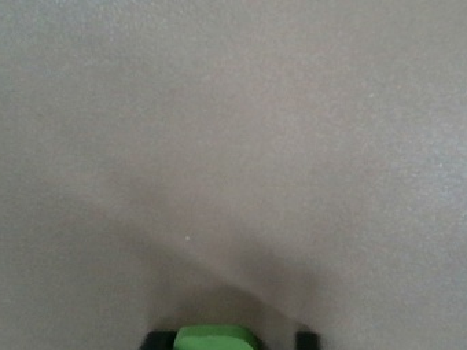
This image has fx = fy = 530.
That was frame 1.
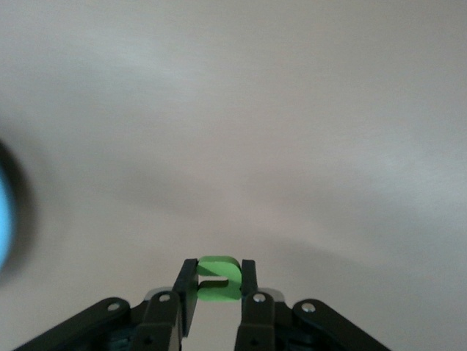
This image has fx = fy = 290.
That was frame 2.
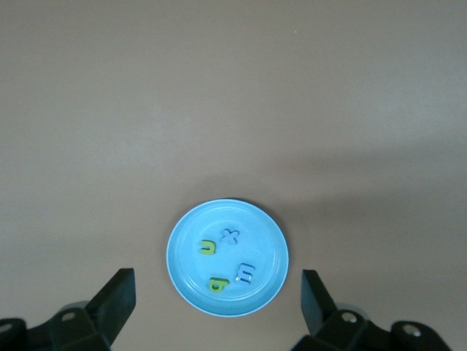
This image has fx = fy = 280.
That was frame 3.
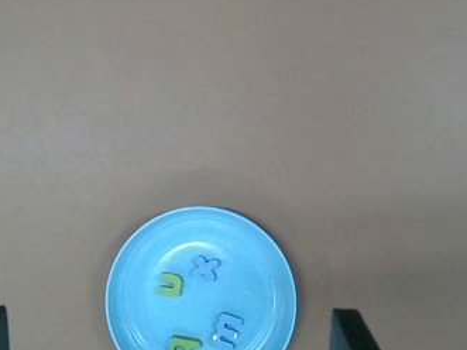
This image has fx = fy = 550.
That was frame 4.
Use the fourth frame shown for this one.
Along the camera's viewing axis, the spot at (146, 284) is 60 cm out.
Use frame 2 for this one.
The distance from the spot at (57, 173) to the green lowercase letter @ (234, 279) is 23 cm.
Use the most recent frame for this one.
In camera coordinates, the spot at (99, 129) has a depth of 60 cm.
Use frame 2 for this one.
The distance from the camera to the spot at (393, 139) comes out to 25 cm.
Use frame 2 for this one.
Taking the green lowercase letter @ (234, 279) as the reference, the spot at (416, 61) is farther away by 8 cm.
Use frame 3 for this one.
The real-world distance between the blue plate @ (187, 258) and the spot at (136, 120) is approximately 25 cm.
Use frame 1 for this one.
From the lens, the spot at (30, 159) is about 15 cm away.
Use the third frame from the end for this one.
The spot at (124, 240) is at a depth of 29 cm.
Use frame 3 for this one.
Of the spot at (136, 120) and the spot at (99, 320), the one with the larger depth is the spot at (136, 120).
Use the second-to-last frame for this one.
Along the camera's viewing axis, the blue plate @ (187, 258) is 48 cm out.
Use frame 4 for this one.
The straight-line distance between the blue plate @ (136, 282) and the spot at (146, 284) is 1 cm.
